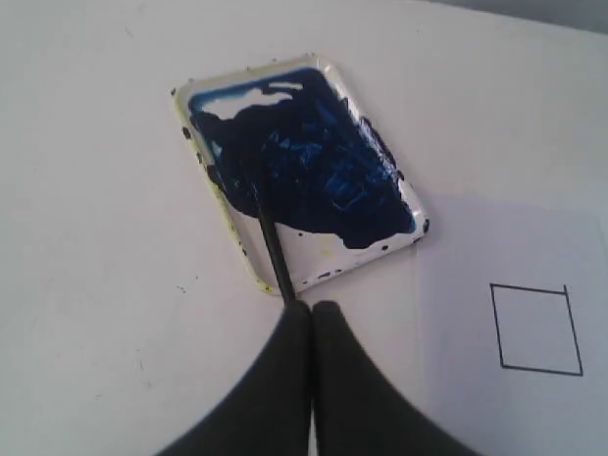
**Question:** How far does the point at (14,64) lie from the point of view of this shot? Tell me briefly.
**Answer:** About 0.503 m from the camera.

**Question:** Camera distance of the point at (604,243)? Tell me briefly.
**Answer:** 0.527 m from the camera.

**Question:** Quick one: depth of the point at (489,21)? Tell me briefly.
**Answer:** Its depth is about 0.675 m.

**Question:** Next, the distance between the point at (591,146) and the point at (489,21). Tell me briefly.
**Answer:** Roughly 0.228 m in a straight line.

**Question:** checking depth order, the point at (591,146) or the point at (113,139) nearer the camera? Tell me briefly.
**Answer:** I'd say the point at (113,139).

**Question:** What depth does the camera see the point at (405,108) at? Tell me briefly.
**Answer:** Maybe 0.568 m.

